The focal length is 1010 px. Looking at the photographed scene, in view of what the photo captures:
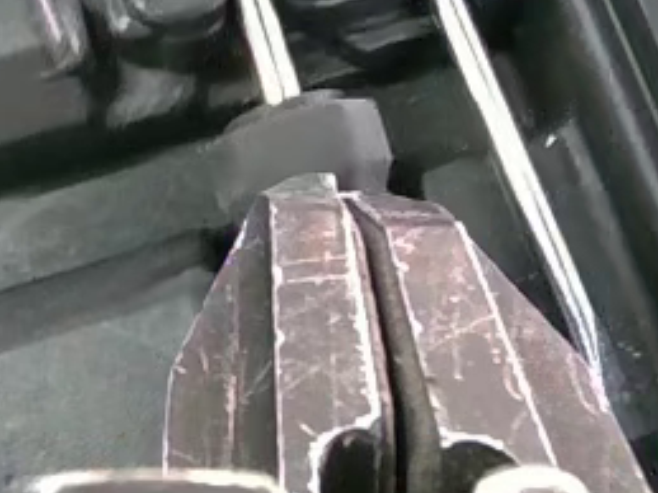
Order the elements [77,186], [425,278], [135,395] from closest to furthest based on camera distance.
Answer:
[425,278]
[135,395]
[77,186]

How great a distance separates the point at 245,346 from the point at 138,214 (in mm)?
62

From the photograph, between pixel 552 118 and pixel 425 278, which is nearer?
pixel 425 278

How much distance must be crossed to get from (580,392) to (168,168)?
77mm

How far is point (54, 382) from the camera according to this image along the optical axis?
112 millimetres

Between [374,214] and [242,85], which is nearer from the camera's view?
[374,214]

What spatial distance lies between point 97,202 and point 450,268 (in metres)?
0.067

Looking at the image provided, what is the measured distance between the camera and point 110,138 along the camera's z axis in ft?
0.424

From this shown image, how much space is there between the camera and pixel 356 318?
0.074m

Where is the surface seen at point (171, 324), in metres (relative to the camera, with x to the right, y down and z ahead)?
(-0.018, 0.009, 0.113)

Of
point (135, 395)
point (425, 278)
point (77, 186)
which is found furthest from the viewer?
point (77, 186)

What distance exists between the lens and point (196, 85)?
12.9 cm

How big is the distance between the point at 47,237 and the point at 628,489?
0.090m

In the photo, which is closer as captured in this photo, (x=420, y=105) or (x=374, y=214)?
(x=374, y=214)

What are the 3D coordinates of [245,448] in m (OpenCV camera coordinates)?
(-0.006, 0.013, 0.067)

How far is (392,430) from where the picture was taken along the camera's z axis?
6.8 cm

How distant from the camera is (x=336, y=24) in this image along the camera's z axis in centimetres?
12.8

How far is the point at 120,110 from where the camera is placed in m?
0.127

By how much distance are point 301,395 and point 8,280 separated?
76 millimetres

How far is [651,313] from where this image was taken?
0.401 feet

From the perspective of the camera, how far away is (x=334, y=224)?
8.5cm

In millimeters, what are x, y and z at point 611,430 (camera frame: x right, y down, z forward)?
(18, 12, 68)
